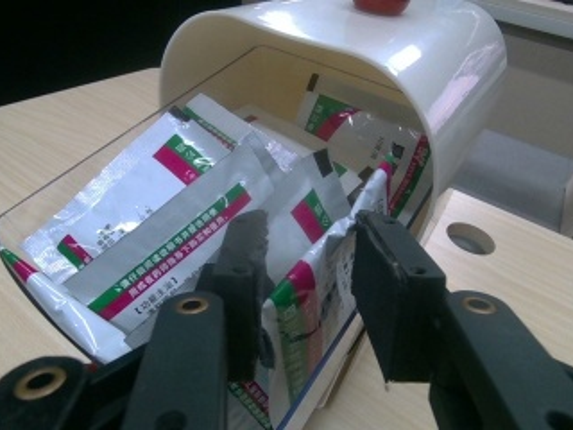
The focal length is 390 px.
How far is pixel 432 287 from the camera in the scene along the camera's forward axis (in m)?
0.07

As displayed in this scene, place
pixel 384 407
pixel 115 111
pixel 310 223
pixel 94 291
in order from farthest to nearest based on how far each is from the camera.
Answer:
1. pixel 115 111
2. pixel 384 407
3. pixel 310 223
4. pixel 94 291

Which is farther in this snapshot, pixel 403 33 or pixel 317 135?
pixel 317 135

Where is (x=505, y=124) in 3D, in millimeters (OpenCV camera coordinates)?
(748, -309, 1344)

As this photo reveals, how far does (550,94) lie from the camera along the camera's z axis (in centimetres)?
123.4

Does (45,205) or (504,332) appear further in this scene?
(45,205)

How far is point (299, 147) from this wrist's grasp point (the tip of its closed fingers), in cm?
8.7

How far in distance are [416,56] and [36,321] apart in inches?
10.92

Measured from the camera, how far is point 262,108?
21.5 centimetres

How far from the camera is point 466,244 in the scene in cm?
39.4

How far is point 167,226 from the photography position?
115 millimetres

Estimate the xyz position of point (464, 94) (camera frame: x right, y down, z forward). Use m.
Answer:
(0.067, -0.045, 0.147)

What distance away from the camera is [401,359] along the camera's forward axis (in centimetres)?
7.9

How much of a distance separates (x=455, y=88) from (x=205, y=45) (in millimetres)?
105

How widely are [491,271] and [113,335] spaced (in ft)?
1.19

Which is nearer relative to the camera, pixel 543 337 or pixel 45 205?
pixel 45 205

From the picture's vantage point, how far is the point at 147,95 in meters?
0.55

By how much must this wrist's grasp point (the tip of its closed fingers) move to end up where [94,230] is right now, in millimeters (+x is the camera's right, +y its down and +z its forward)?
(-77, -1, 29)

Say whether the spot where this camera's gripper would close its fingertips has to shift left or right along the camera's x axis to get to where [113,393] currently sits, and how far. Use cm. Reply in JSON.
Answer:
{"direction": "left", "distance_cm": 3.3}

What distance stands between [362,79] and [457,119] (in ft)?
0.23

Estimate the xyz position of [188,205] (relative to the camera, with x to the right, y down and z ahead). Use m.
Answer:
(-0.030, -0.003, 0.118)

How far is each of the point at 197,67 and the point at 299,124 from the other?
59mm

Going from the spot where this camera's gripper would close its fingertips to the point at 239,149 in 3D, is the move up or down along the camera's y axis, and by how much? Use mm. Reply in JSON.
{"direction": "up", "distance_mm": 28}

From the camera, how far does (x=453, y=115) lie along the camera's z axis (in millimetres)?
135

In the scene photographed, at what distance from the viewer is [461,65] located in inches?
6.07

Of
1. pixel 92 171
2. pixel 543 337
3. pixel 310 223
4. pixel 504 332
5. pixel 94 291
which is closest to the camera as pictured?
pixel 504 332

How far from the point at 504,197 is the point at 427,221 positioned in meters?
1.69
